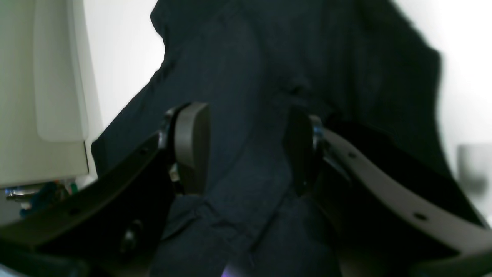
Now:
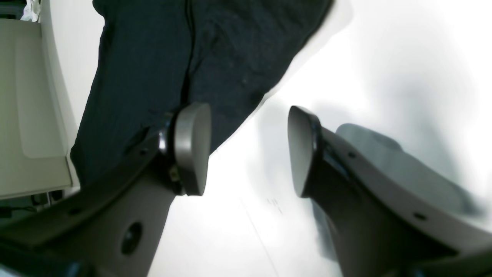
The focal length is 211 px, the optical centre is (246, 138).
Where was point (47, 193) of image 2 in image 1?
[63, 180]
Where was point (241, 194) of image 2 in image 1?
out of view
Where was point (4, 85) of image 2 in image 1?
[25, 53]
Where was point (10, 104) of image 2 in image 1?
[31, 76]
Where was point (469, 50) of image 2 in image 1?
out of view
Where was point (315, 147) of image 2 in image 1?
on the gripper
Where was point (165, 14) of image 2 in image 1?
[252, 102]
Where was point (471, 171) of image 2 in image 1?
out of view
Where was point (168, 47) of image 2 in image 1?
[247, 144]
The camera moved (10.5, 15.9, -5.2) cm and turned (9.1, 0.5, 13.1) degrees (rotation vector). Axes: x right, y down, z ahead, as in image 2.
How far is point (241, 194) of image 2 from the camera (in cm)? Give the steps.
In image 1: out of view, so can't triangulate
Depth ≈ 21.2 cm
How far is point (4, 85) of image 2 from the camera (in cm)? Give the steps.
In image 1: (25, 53)
Lens distortion: too large to triangulate
Depth ≈ 61.6 cm
